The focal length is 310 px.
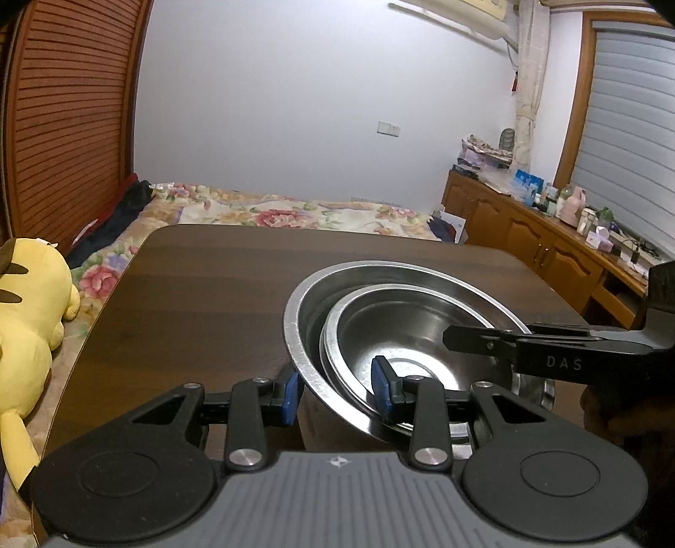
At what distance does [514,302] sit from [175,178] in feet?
7.419

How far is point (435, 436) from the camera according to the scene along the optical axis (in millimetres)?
68

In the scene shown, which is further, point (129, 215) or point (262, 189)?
point (262, 189)

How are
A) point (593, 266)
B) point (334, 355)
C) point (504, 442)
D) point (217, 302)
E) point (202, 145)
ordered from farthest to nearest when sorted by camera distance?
point (202, 145), point (593, 266), point (217, 302), point (334, 355), point (504, 442)

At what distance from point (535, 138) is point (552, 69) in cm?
61.6

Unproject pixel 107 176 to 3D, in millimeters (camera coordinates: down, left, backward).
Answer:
(-440, 886, -886)

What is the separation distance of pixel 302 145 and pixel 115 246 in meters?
1.626

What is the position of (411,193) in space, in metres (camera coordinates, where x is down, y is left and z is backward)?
(-0.790, -0.562, -2.379)

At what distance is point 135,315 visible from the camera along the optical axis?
0.259 meters

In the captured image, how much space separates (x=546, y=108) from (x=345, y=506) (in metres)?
2.620

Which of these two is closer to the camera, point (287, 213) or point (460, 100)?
point (287, 213)

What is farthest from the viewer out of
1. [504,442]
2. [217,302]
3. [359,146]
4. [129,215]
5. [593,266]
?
[359,146]

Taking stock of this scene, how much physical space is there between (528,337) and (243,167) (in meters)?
2.218

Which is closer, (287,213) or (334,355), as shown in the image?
(334,355)

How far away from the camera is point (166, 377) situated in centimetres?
21.3

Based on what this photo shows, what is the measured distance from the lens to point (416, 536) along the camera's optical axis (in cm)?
3.9

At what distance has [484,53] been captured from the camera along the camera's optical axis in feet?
5.846

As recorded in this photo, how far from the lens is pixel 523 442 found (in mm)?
59

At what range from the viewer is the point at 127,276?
0.308 metres

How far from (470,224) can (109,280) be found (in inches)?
84.72

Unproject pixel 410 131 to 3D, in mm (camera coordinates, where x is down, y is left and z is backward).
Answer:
(-1212, -523, -2103)

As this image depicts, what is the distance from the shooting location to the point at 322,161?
212.1 cm

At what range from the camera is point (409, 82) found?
1.888 metres
